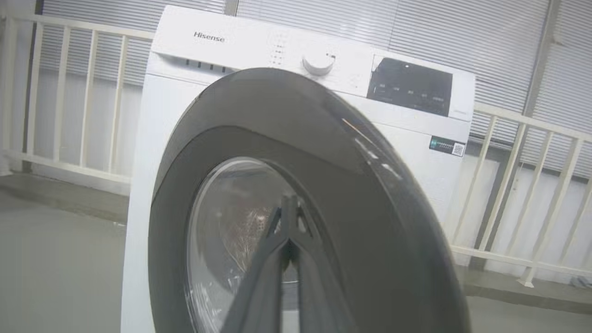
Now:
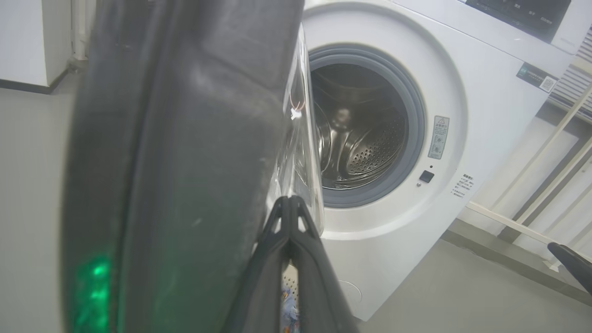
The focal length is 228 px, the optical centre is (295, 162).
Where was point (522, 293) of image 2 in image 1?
[513, 323]
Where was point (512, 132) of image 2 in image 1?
[445, 197]
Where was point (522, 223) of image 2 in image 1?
[485, 249]
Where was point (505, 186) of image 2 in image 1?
[457, 218]
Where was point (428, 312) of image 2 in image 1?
out of view
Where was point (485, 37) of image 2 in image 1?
[393, 122]
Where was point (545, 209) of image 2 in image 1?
[498, 230]
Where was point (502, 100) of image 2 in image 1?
[426, 171]
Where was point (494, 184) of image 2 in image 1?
[447, 219]
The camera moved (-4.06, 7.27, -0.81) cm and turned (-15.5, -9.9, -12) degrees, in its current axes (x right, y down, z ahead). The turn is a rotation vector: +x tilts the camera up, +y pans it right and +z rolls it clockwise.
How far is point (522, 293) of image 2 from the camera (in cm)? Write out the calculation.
In image 1: (513, 323)
Lens distortion: too large to triangulate
Estimated depth ~ 100.1 cm
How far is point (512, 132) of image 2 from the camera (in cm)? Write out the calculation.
In image 1: (445, 197)
Lens distortion: too large to triangulate
Estimated depth ~ 37.8 cm
